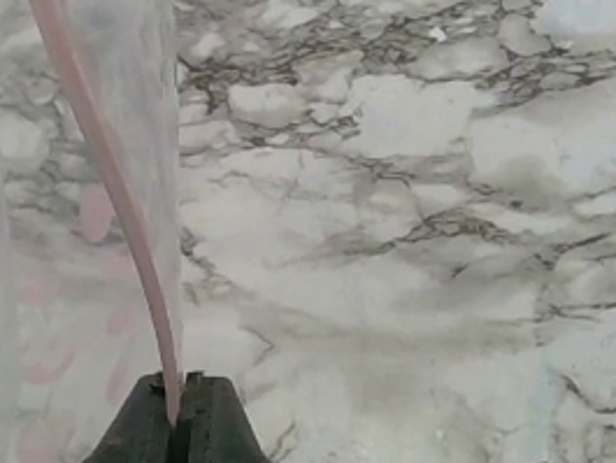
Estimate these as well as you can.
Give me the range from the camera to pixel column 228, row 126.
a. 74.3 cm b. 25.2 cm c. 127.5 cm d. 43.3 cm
d
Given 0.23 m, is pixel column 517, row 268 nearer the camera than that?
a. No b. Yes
a
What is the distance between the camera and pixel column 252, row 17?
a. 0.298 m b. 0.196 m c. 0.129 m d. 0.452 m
d
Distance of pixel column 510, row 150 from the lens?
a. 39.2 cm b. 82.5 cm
a
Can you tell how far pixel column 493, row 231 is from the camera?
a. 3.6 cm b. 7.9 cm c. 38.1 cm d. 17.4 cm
c
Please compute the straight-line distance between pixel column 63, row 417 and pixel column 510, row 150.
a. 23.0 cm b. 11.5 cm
a
